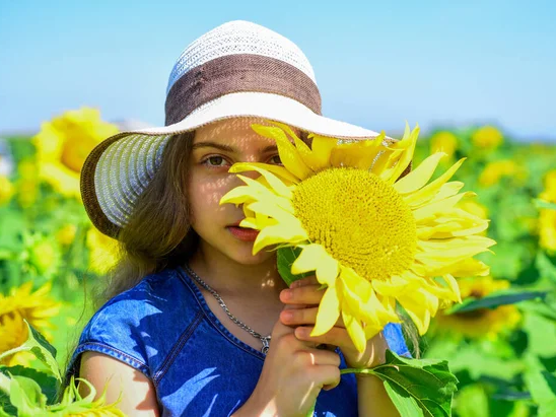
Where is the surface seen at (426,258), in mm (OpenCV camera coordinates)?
(200, 67, 963)

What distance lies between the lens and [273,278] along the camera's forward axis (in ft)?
4.64

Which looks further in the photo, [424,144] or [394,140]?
[424,144]

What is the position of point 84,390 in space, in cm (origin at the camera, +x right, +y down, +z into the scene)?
(-33, 31, 121)

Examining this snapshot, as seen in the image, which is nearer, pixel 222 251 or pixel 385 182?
pixel 385 182

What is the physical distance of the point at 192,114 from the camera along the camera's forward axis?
1234mm

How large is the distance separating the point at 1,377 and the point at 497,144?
13.3ft

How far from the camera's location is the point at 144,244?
1412mm

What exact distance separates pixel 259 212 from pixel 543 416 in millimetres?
973

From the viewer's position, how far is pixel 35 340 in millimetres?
946

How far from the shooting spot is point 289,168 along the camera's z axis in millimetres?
1018

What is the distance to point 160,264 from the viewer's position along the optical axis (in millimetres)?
1445

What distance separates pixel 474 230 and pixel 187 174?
1.77 ft

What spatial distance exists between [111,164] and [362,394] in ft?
2.13

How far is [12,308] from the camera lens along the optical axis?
58.6 inches

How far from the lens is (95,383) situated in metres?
1.17

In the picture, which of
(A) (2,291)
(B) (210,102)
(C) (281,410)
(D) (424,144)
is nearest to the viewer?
(C) (281,410)

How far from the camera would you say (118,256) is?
1576 mm

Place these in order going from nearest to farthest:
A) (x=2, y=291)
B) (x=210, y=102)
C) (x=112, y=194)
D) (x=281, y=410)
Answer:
(x=281, y=410) < (x=210, y=102) < (x=112, y=194) < (x=2, y=291)

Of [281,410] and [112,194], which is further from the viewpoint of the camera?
[112,194]

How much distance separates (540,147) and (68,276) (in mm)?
7198

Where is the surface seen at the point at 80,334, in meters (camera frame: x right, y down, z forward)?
(-0.37, 0.24, 1.36)

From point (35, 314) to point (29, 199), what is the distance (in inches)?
83.5
